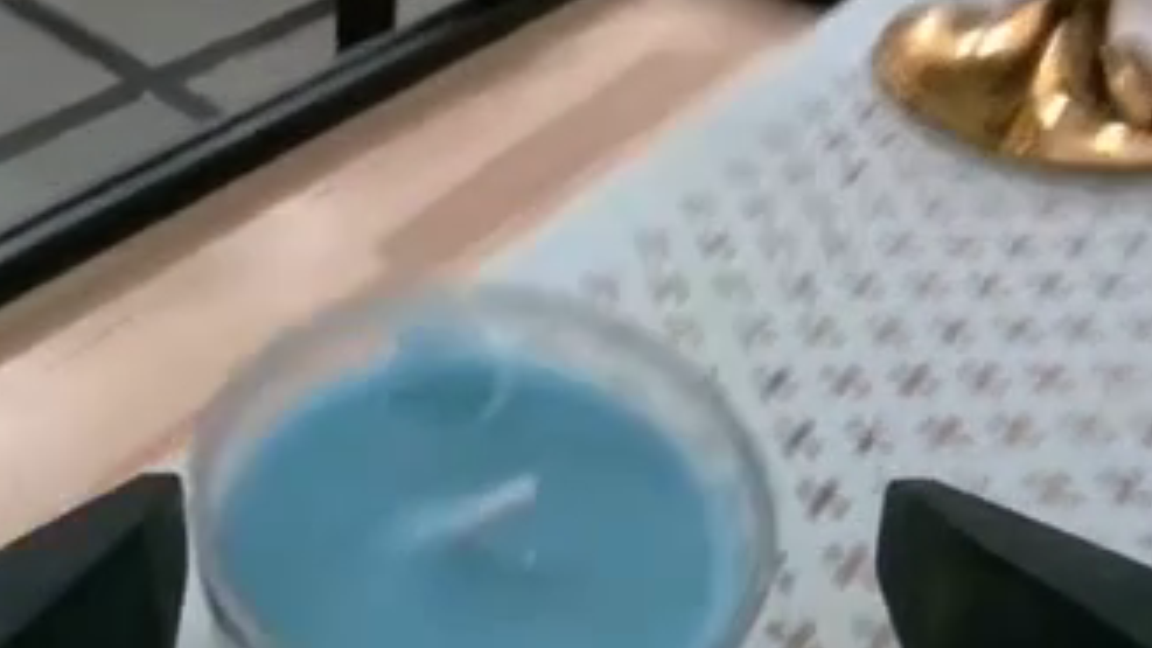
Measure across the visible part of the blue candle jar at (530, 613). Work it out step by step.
Actual span ~ 4.8 cm
Edges: (226, 641), (766, 592)
Apparent span = sqrt((766 - 226)**2 + (641 - 592)**2) = 542 px
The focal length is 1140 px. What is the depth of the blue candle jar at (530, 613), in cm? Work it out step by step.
Depth = focal length * actual span / apparent span = 1140 * 4.8 / 542 = 10.1 cm
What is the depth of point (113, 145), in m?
2.03
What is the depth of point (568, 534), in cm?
10.3
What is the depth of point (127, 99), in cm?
215.5
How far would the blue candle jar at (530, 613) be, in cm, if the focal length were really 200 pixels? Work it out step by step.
Depth = focal length * actual span / apparent span = 200 * 4.8 / 542 = 1.8 cm
